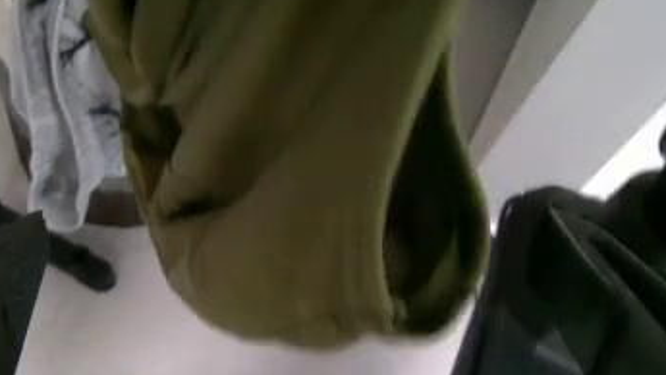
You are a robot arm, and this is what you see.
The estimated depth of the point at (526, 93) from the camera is 82 cm.
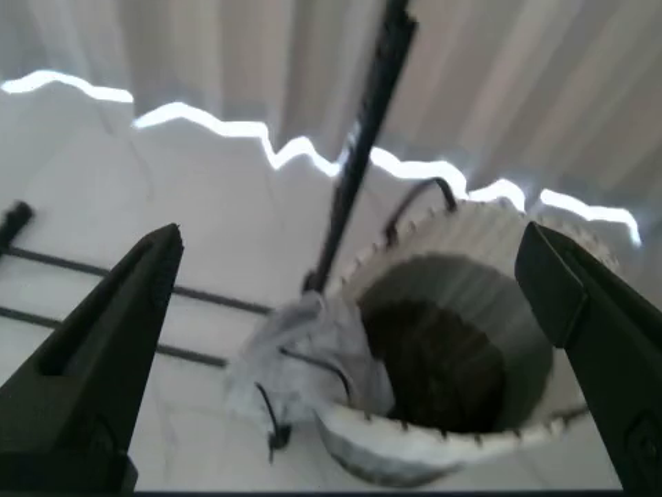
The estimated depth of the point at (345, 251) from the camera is 116 cm.
